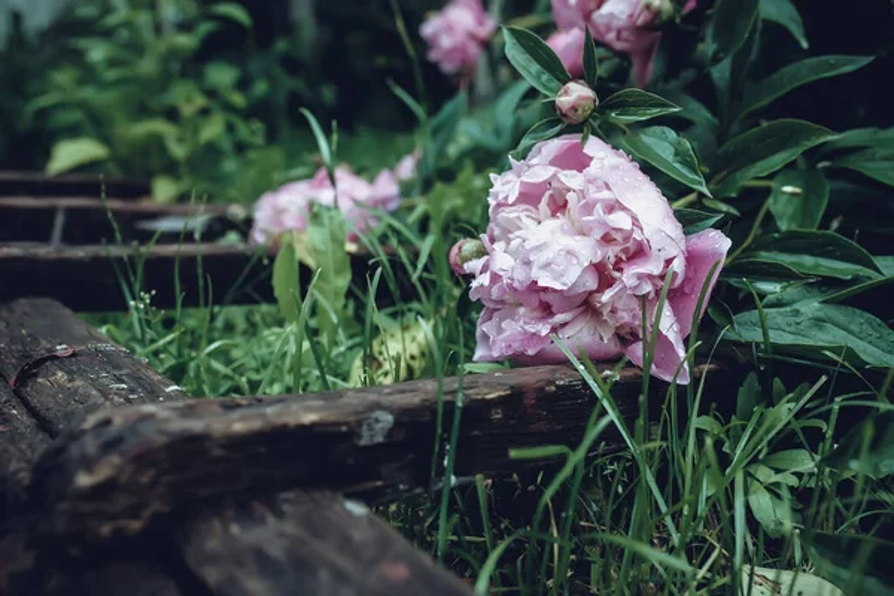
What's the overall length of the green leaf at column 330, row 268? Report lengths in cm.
11.9 cm

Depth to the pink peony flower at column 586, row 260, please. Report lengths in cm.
78.3 cm

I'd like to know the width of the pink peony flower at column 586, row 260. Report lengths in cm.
13.9 cm

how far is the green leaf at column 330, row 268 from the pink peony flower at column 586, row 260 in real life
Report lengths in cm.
31.7 cm

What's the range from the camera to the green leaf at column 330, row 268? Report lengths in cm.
104.3 cm

